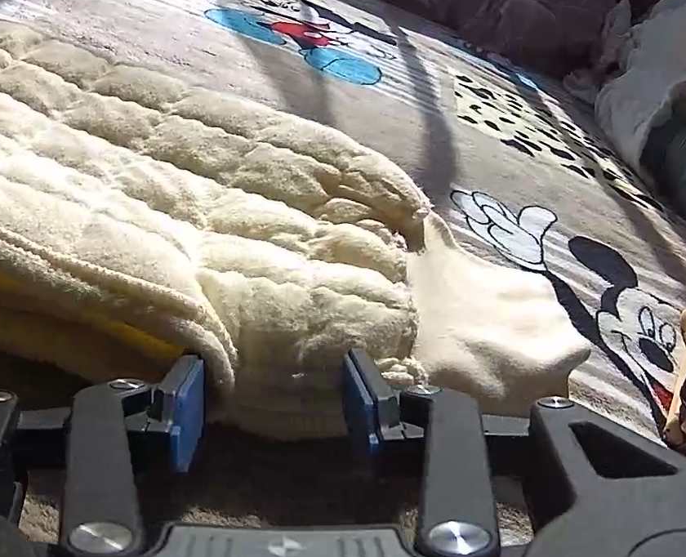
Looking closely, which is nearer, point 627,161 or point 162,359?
point 162,359

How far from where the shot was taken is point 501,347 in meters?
0.176

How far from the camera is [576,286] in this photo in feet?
1.134

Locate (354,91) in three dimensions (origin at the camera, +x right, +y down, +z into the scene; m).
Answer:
(0.011, -0.154, 0.488)

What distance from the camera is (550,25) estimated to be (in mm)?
1107

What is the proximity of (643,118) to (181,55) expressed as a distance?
0.614 metres

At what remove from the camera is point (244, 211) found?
20.7 cm

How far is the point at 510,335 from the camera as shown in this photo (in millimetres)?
186

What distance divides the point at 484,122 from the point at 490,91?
7.42 inches

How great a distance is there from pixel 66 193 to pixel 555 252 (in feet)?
1.003

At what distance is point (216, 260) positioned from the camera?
15.7 centimetres

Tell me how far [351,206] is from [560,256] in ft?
0.642

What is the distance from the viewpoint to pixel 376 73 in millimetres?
576

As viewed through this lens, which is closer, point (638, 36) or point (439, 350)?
point (439, 350)

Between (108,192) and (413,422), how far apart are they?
132mm

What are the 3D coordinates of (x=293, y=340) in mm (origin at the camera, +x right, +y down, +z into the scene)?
(-12, 15, 146)

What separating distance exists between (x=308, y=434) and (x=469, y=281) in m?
0.099

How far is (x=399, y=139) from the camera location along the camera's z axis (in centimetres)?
42.3

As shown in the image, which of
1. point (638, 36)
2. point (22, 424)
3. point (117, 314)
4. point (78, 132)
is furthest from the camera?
point (638, 36)

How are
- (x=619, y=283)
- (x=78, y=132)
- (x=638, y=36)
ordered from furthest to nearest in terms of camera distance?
(x=638, y=36)
(x=619, y=283)
(x=78, y=132)

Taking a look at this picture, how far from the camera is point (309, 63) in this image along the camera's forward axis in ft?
1.704

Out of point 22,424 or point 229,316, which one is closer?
point 22,424

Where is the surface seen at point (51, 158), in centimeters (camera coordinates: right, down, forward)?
(-10.1, -4.1, 19.2)
